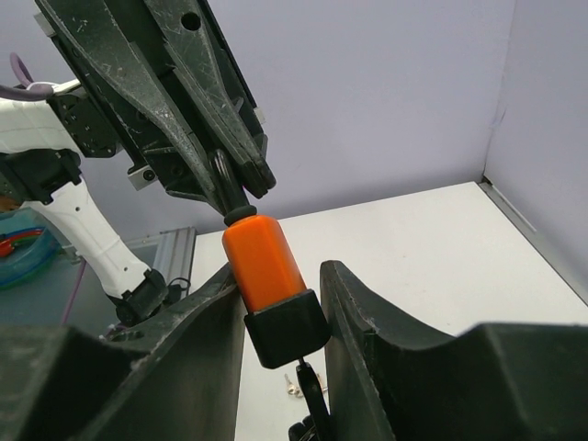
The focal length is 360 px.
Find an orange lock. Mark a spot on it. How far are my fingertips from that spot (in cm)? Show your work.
Where the fingertips would meet: pixel (285, 263), depth ≈ 14.9 cm
Orange lock: pixel (266, 271), depth ≈ 11.2 cm
Forward = object depth - fingertip depth = 11.2 - 14.9 = -3.7 cm
Right of the fingertips ≈ -0.5 cm
Down from the fingertips ≈ -0.2 cm
Total distance = sqrt(forward^2 + right^2 + down^2) = sqrt((-3.7)^2 + (-0.5)^2 + (-0.2)^2) = 3.7 cm
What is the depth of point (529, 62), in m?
0.66
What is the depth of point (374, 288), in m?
0.69
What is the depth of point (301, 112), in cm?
74.9
